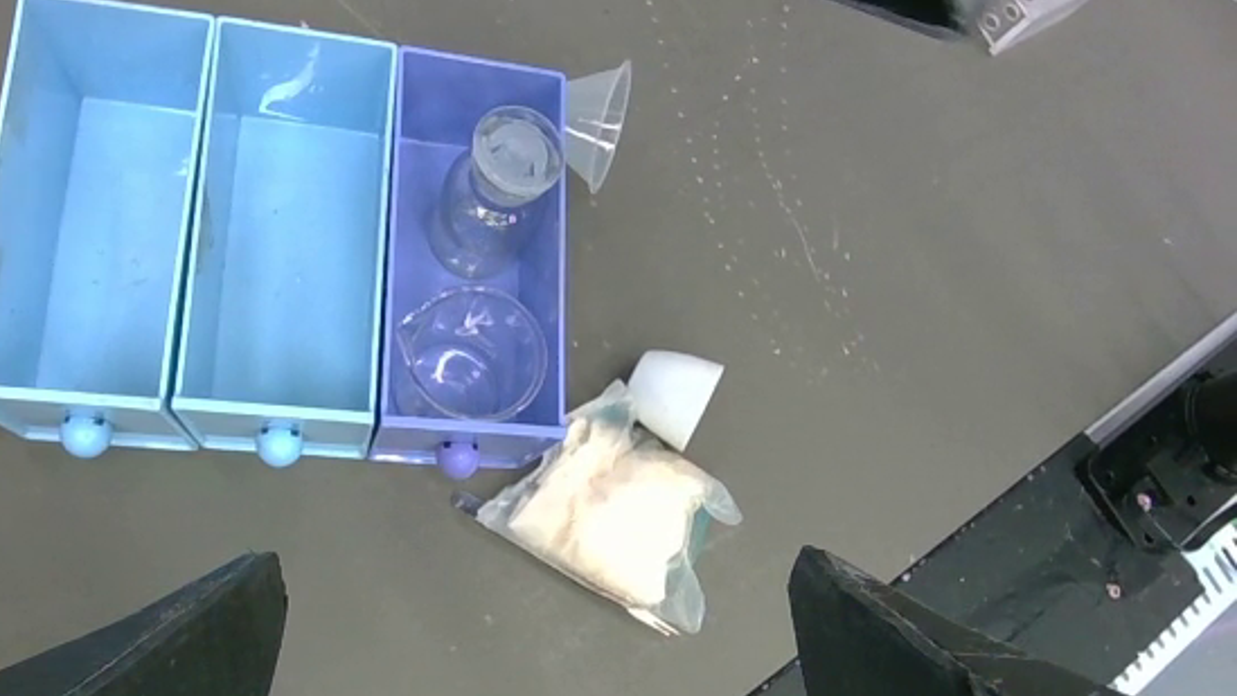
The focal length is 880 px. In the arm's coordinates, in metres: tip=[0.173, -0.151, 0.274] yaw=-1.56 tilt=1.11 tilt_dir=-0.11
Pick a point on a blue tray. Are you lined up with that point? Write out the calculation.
Blue tray: at (73, 284)
Where the gripper would land if lowered vertically: (407, 630)
Gap right in the picture ≈ -0.154 m
Gap up in the picture ≈ 0.151 m
Picture right, in the arm's axes = (cos(yaw), sin(yaw)) = (cos(-1.56), sin(-1.56)) = (0.011, -1.000)
Picture up, in the arm's axes = (-sin(yaw), cos(yaw)) = (1.000, 0.011)
Move = gap right * picture right + gap up * picture up = -0.154 * (0.011, -1.000) + 0.151 * (1.000, 0.011) = (0.149, 0.156) m
New position = tip + move = (0.173, -0.151) + (0.149, 0.156) = (0.322, 0.005) m
Length of the move = sqrt(0.149^2 + 0.156^2) = 0.216 m
Lined up (within 0.02 m)? 0.216 >= 0.02, so no
